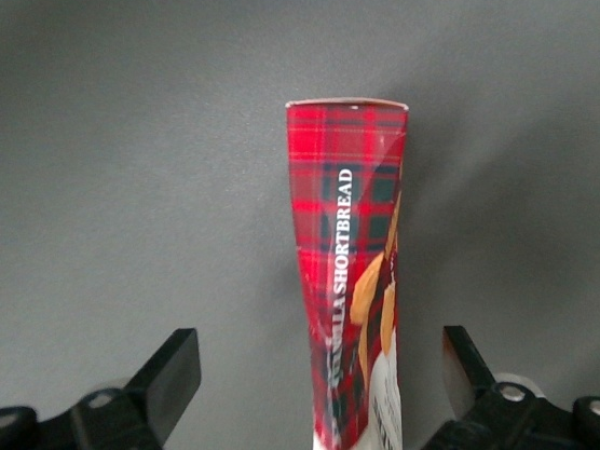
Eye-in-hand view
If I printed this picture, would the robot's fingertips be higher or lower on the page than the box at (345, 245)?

lower

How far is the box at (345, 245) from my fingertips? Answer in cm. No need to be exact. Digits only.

5

